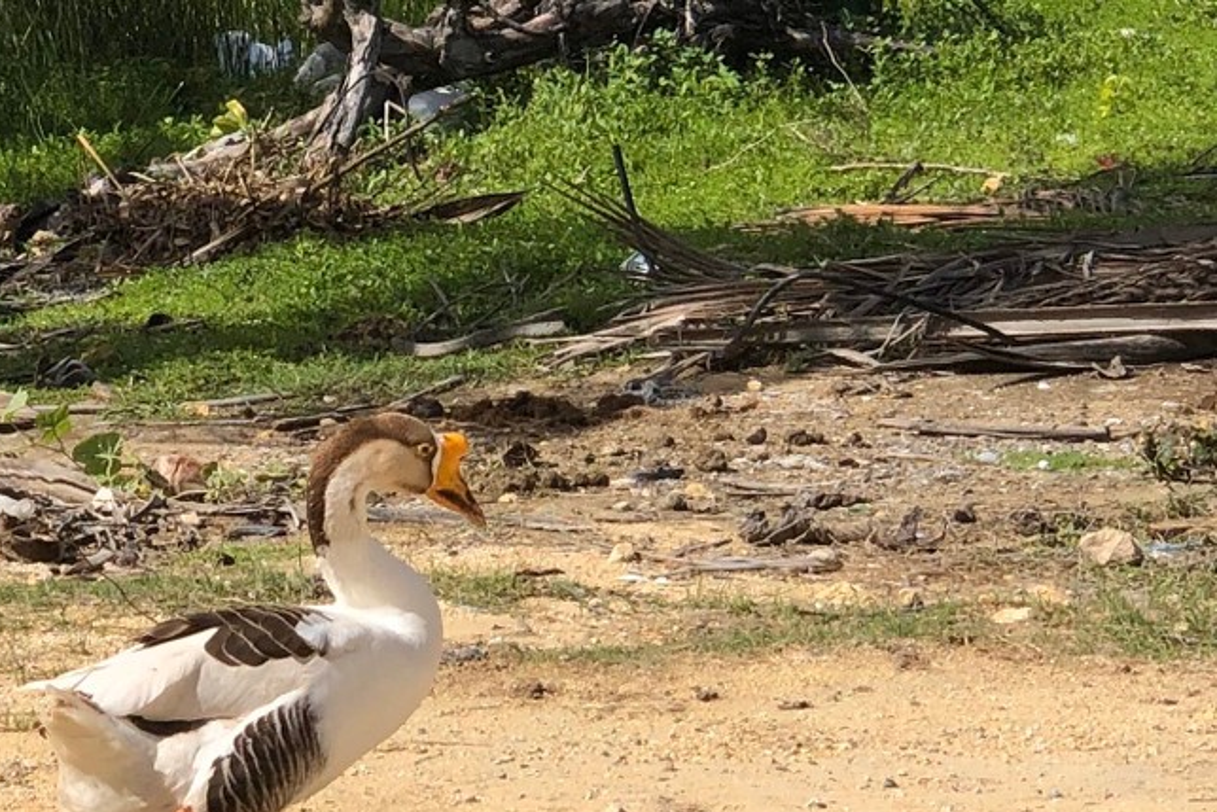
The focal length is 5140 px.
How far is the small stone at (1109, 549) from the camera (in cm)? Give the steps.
Endpoints: (1077, 550), (1138, 543)
True size ≈ 21.1 cm
Apparent size = √((1138 - 1077)² + (550 - 543)²) = 61 px
Distance from the camera = focal length × true size / apparent size = 5140 × 21.1 / 61 = 1777.9 cm
